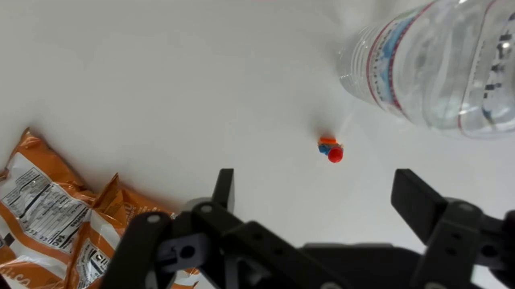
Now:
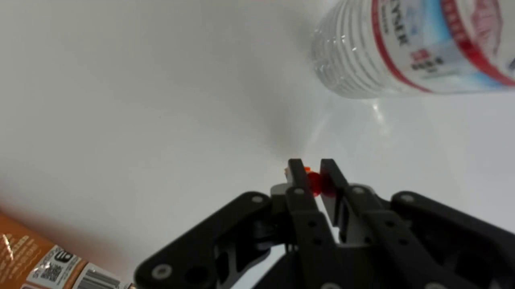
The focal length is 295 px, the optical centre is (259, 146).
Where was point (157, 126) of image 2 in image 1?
[228, 128]
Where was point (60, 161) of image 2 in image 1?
[167, 156]
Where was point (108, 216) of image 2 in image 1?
[200, 191]
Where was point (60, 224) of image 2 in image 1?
[171, 197]
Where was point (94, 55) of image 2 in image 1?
[182, 83]
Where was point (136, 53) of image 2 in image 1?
[210, 79]
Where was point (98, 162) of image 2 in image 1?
[191, 155]
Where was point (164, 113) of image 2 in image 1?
[232, 119]
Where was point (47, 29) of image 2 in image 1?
[150, 69]
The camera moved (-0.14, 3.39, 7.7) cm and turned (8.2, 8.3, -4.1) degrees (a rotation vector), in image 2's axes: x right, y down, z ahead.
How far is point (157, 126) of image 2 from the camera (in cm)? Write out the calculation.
In image 1: (228, 128)
Lens distortion: small
With the camera's turn undone = (228, 128) rotated by (-8.2, -8.3, 4.1) degrees = (184, 167)
Shift in y = 167 - 126 = 41 px
Pixels from centre = 167 - 146 = 21 px
Depth = (focal length × move down - pixels from centre × move ahead) / shift = (295 × 3.39 - 21 × 7.7) / 41 = (1000.05 - 161.7) / 41 = 838.35 / 41 = 20.4 cm
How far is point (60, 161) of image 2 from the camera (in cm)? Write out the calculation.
In image 1: (167, 156)
Lens distortion: small
With the camera's turn undone = (167, 156) rotated by (-8.2, -8.3, 4.1) degrees = (114, 192)
Shift in x = 114 - 60 = 54 px
Pixels from centre = 114 - 259 = -145 px
Depth = (focal length × move right - pixels from centre × move ahead) / shift = (295 × (-0.14) - (-145) × 7.7) / 54 = (-41.3 - (-1116.5)) / 54 = 1075.2 / 54 = 19.9 cm
